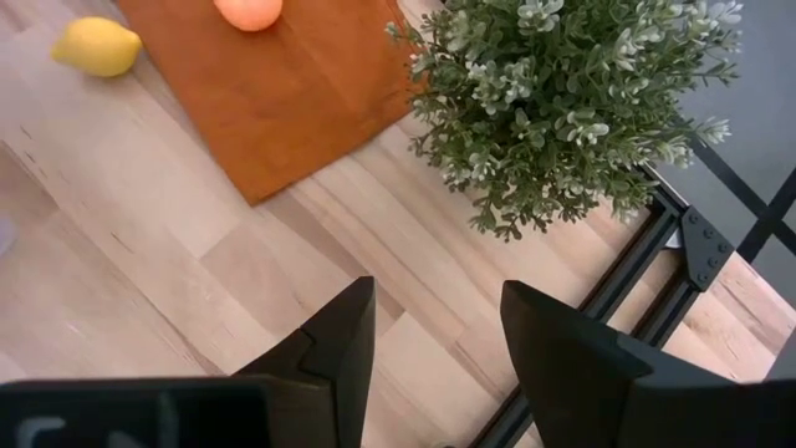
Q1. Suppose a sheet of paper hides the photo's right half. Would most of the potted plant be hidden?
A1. Yes

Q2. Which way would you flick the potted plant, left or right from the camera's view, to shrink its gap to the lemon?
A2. Left

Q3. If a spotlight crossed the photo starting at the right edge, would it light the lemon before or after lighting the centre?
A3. After

